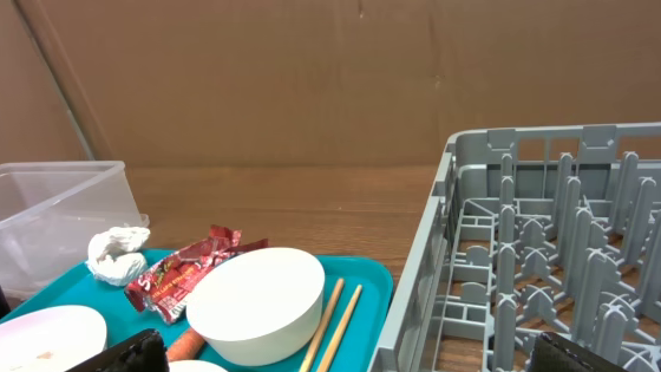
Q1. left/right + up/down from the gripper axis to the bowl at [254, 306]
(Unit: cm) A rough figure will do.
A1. left: 8 centimetres, down: 14 centimetres

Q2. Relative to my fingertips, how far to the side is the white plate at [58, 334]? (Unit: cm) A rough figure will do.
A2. left: 29 centimetres

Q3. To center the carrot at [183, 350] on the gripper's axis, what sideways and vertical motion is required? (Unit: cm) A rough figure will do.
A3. left: 14 centimetres, down: 17 centimetres

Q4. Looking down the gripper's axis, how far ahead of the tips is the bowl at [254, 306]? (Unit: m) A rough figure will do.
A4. 0.19 metres

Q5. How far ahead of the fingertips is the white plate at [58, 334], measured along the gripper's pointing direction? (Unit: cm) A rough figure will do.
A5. 22 centimetres

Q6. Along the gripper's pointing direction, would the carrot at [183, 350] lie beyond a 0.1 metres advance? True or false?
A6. true

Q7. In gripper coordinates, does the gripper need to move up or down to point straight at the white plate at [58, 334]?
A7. down

